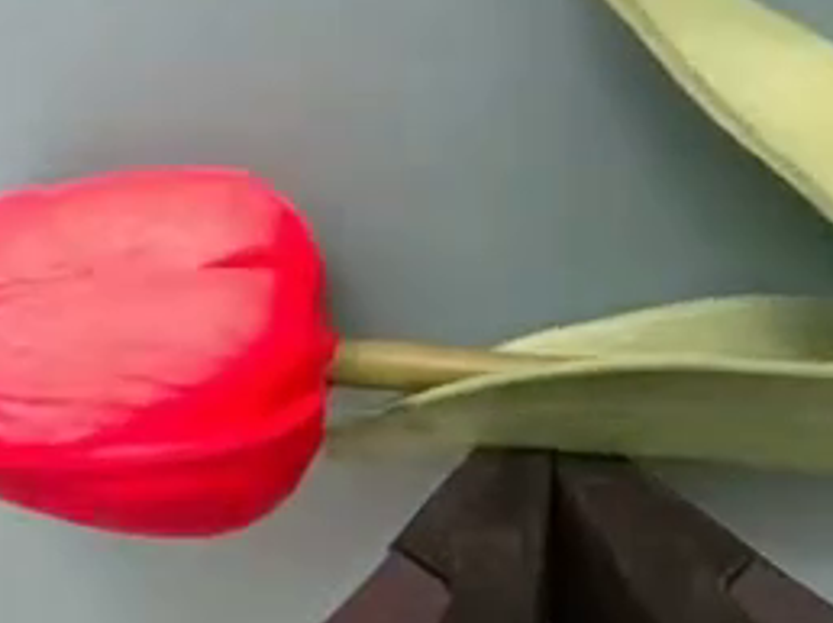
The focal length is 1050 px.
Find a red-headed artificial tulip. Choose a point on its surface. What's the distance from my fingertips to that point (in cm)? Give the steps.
Where the fingertips would meet: pixel (559, 472), depth ≈ 11.0 cm
Red-headed artificial tulip: pixel (79, 359), depth ≈ 9.0 cm
Ahead = object depth − fingertip depth = 9.0 − 11.0 = -2.0 cm
Right of the fingertips ≈ -4.3 cm
Down from the fingertips ≈ -1.3 cm
Distance = √(ahead² + right² + down²) = √((-2.0)² + (-4.3)² + (-1.3)²) = 4.9 cm
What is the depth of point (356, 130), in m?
0.10
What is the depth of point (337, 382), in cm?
10.0
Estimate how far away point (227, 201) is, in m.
0.09
